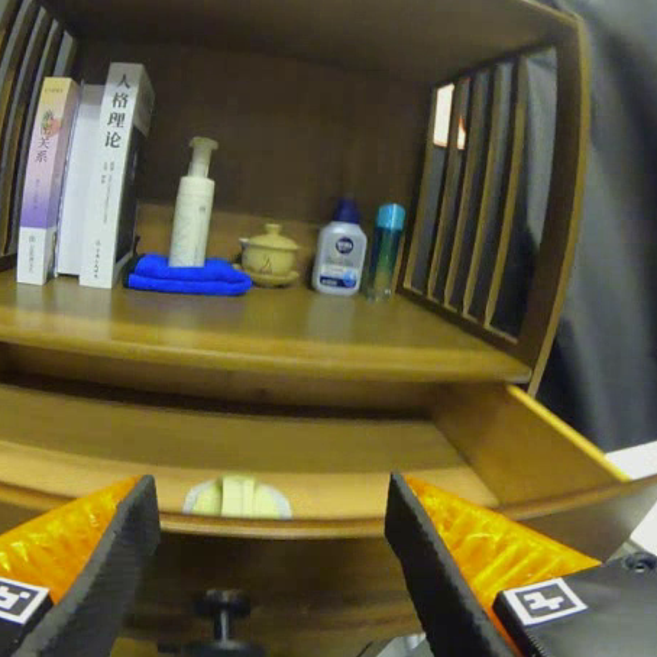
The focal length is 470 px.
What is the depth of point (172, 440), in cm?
38.8
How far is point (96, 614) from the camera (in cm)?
7.5
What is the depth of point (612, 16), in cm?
82.5
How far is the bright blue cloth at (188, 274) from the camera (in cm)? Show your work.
Real span ~ 12.5 cm
Edges: (133, 271), (249, 279)
Span in the image = sqrt((249 - 133)**2 + (279 - 271)**2) = 116 px
Depth = focal length * real span / span in the image = 470 * 12.5 / 116 = 50.6 cm
